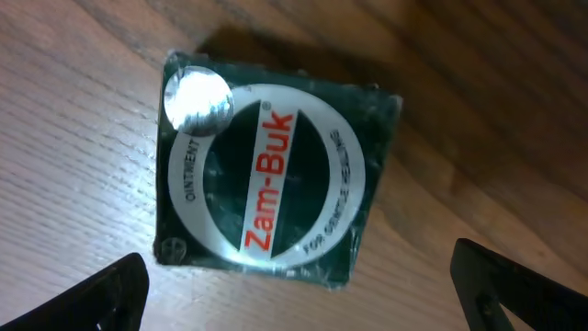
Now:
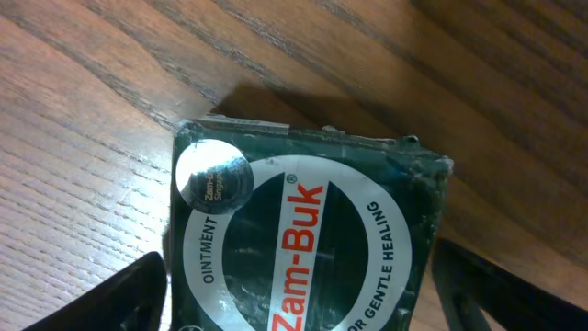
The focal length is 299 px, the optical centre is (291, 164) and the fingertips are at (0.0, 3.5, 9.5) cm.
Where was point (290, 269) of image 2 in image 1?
[262, 189]
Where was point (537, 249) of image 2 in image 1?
[469, 188]
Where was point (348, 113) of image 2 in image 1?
[320, 61]
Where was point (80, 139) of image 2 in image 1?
[66, 70]
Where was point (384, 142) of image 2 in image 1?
[349, 86]
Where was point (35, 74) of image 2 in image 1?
[19, 1]
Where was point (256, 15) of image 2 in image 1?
out of view
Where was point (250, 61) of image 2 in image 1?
[233, 5]
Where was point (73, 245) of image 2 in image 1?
[58, 174]
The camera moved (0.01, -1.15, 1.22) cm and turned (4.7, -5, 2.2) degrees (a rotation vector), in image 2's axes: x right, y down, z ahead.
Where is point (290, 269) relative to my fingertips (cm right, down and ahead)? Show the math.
In image 1: (262, 189)
Lens distortion: small
Corrected for the turn = (262, 189) rotated by (-4.7, 5, -2.2) degrees = (289, 214)
Shift in y = 214 - 269 = -55 px
Pixels from centre = 214 - 164 = 50 px
Depth = (focal length * move down - pixels from centre * move ahead) / shift = (299 * (-1.15) - 50 * 1.22) / (-55) = (-343.85 - 61) / (-55) = -404.85 / (-55) = 7.4 cm
Right of the camera = (x - centre x) * depth / focal length = (290 - 291) * 7.4 / 299 = 0.0 cm
Down from the camera = (y - centre y) * depth / focal length = (269 - 164) * 7.4 / 299 = 2.6 cm
From the fingertips = (right, down, depth) - fingertips = (0.0, 2.6, 7.4) - (0.0, 3.5, 9.5) = (0.0, -0.9, -2.1) cm
Between the fingers? maybe
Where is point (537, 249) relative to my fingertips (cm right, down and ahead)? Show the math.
In image 1: (469, 188)
Lens distortion: small
Corrected for the turn = (469, 188) rotated by (-4.7, 5, -2.2) degrees = (510, 207)
Shift in y = 207 - 249 = -42 px
Pixels from centre = 207 - 164 = 43 px
Depth = (focal length * move down - pixels from centre * move ahead) / shift = (299 * (-1.15) - 43 * 1.22) / (-42) = (-343.85 - 52.46) / (-42) = -396.31 / (-42) = 9.4 cm
Right of the camera = (x - centre x) * depth / focal length = (537 - 291) * 9.4 / 299 = 7.7 cm
Down from the camera = (y - centre y) * depth / focal length = (249 - 164) * 9.4 / 299 = 2.7 cm
From the fingertips = (right, down, depth) - fingertips = (7.7, 2.7, 9.4) - (0.0, 3.5, 9.5) = (7.7, -0.8, -0.1) cm
Between the fingers? no
